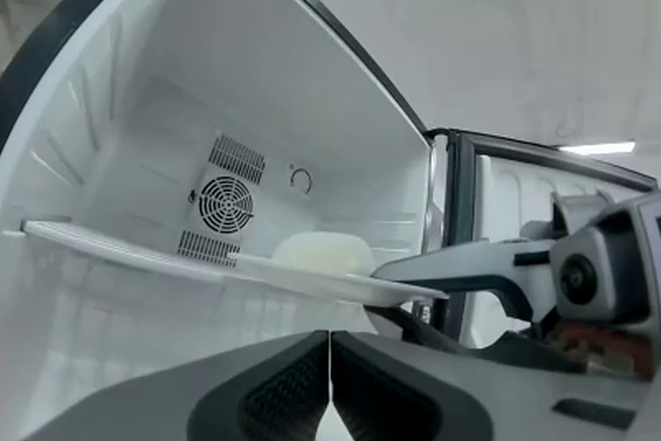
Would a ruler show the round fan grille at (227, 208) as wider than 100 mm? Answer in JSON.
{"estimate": false}
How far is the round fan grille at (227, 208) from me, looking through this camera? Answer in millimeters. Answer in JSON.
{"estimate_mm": 340}
